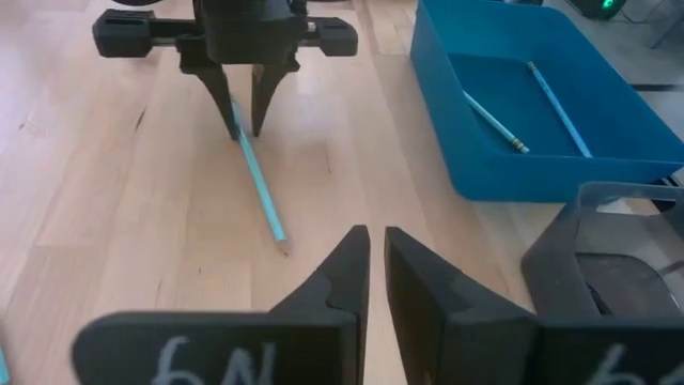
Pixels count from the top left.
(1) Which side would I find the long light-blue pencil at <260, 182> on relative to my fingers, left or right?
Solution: left
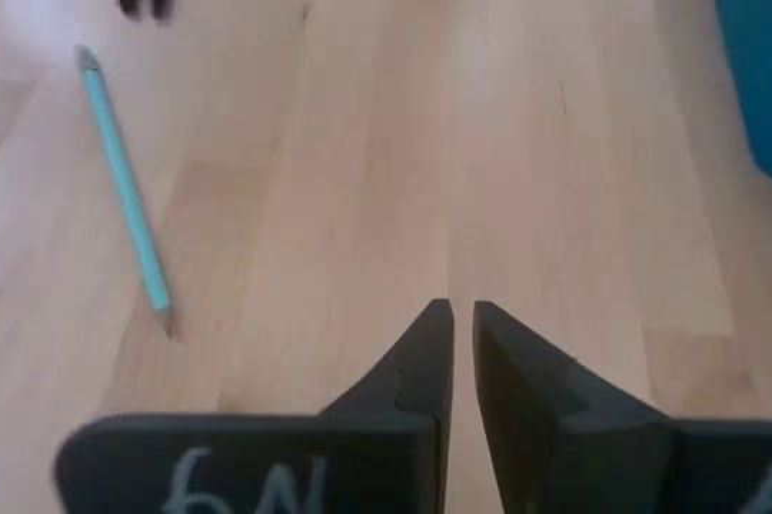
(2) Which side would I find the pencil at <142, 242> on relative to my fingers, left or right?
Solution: left
